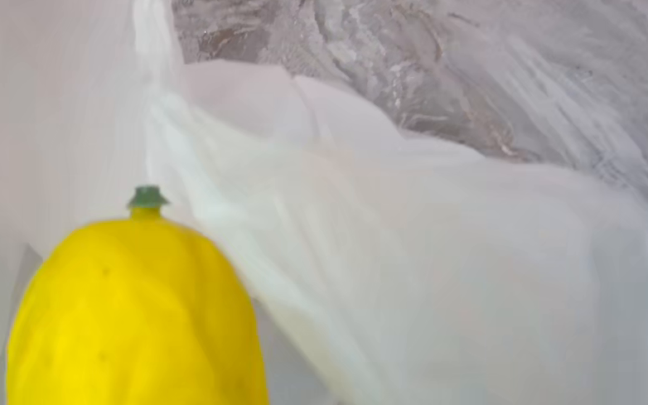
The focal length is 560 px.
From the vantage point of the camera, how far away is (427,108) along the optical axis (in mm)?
391

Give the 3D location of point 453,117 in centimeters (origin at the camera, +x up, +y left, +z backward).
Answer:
(5.2, -7.4, -38.9)

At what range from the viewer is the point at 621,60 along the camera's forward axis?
0.441 metres

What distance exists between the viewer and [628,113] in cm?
41.3

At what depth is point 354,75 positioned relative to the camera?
1.306 ft

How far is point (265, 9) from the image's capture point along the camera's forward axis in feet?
1.395

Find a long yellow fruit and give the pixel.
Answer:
[138,404]

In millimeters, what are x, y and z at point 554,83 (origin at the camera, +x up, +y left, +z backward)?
(75, -139, -420)

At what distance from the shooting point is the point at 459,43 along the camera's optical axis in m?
0.430

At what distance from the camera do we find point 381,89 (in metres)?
0.393

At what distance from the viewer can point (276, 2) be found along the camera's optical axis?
1.411 feet
